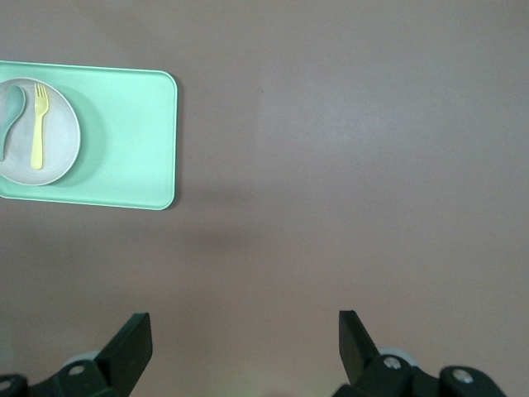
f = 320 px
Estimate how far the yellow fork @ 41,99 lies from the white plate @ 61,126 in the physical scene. 5.8 centimeters.
